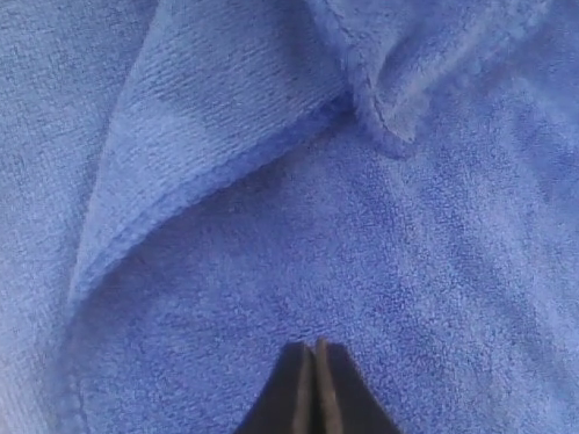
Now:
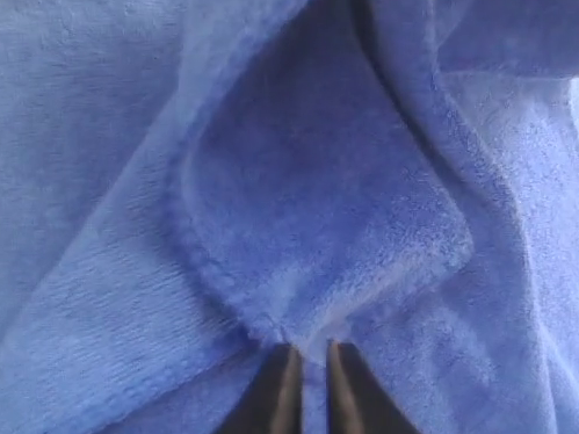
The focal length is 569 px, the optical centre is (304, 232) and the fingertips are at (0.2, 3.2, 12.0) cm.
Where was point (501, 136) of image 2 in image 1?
out of view
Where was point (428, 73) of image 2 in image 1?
out of view
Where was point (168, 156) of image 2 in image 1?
out of view
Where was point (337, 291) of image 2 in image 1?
[422, 58]
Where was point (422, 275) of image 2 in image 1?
[499, 38]
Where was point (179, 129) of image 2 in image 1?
out of view
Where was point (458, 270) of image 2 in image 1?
[537, 33]
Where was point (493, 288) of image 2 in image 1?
[575, 53]
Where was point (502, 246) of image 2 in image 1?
out of view
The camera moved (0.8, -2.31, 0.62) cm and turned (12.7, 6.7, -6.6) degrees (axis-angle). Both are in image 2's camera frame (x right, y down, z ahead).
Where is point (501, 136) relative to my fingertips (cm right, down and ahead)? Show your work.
Match in image 1: out of view, so can't triangulate
Estimated depth ~ 23.8 cm
Right of the camera = (x - centre x) * depth / focal length = (501 - 304) * 23.8 / 569 = 8.2 cm
Down from the camera = (y - centre y) * depth / focal length = (136 - 232) * 23.8 / 569 = -4.0 cm
Offset = (right, down, depth) - fingertips = (8.2, -4.0, 23.8) - (0.2, 3.2, 12.0) = (8.0, -7.2, 11.8) cm
If I closed now, would that point be between the fingertips? no
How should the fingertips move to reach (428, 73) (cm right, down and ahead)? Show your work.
Match in image 1: out of view, so can't triangulate
Estimated depth ~ 17.9 cm
Right of the camera = (x - centre x) * depth / focal length = (428 - 304) * 17.9 / 569 = 3.9 cm
Down from the camera = (y - centre y) * depth / focal length = (73 - 232) * 17.9 / 569 = -5.0 cm
Offset = (right, down, depth) - fingertips = (3.9, -5.0, 17.9) - (0.2, 3.2, 12.0) = (3.7, -8.2, 5.9) cm
If I closed now, would that point be between the fingertips? no
